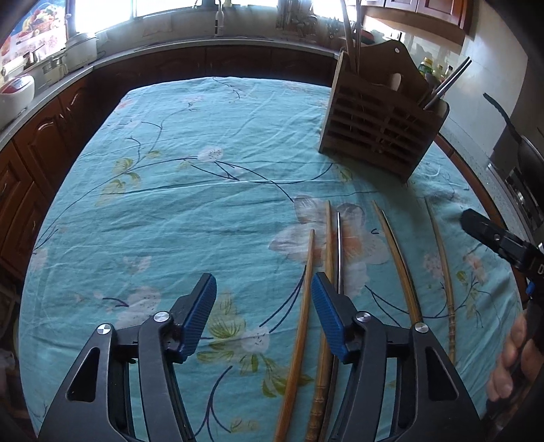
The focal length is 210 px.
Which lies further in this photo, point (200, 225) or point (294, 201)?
point (294, 201)

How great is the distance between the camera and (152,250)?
153 mm

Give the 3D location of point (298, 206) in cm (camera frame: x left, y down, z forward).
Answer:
(-3.5, -1.6, 19.7)

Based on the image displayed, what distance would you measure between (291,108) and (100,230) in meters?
0.342

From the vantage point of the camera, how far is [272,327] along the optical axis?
0.131 m

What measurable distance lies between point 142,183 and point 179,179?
0.042 m

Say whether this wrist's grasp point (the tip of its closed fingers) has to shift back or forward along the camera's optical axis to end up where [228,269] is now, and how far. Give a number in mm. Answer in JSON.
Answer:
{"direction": "forward", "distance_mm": 22}

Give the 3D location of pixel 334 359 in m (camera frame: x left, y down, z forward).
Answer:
(-0.051, 0.096, 0.119)

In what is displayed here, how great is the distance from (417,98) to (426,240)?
191mm

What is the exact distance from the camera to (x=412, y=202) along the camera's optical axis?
226mm

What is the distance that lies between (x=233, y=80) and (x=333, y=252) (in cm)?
42.7

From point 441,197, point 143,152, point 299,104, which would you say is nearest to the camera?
point 143,152

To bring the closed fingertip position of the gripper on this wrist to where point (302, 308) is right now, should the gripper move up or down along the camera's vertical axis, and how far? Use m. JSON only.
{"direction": "down", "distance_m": 0.027}

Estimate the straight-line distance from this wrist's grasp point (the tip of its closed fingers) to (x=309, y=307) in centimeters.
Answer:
4.6

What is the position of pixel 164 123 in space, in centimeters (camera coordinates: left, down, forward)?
(14.7, -15.0, 26.7)

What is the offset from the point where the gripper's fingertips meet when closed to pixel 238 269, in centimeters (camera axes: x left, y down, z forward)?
(1.7, -0.1, 2.4)

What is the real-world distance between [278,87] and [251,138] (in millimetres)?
240

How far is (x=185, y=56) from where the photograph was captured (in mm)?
800

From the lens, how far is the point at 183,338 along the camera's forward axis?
0.066m

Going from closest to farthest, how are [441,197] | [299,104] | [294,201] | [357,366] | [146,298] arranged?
[357,366], [146,298], [294,201], [441,197], [299,104]

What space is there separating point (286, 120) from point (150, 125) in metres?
0.212

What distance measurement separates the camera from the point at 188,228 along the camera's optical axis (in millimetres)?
169

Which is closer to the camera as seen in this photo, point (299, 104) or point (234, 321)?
point (234, 321)

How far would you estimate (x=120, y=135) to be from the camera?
247 millimetres

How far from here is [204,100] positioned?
0.325 metres

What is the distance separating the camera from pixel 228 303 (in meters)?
0.138
